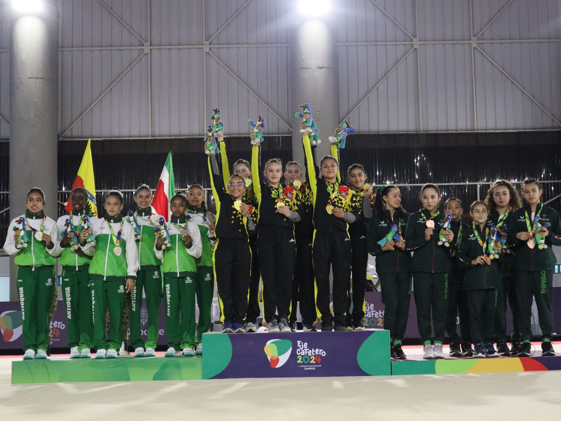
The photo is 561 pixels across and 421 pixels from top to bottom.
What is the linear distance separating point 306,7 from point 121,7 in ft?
15.3

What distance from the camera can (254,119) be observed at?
14719 mm

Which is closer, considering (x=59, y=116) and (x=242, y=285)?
(x=242, y=285)

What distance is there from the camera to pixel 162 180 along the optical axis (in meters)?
12.9

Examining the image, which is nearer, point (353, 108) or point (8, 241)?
point (8, 241)

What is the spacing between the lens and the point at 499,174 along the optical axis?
14766 millimetres

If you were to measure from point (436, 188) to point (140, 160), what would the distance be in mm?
10003

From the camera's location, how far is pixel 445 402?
441 cm

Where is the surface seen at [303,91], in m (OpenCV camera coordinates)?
(0.54, -2.79, 13.95)

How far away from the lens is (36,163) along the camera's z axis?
13578 millimetres

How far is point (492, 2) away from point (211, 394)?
13363 mm

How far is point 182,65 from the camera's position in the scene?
14844 mm

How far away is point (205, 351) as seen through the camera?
5812 mm

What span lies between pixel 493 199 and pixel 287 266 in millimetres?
2449

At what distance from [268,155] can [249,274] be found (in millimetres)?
9035

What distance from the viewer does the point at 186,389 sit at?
524cm

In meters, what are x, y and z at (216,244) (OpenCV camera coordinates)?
(-0.66, 0.35, 6.12)

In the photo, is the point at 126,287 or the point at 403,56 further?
the point at 403,56

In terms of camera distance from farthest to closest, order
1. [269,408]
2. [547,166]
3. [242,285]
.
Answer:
[547,166], [242,285], [269,408]

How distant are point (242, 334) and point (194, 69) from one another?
33.9ft

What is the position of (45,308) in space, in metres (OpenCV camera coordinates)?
(-2.45, 1.02, 6.22)

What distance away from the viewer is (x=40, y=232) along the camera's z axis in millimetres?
6207

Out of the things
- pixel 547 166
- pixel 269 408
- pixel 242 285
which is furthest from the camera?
pixel 547 166
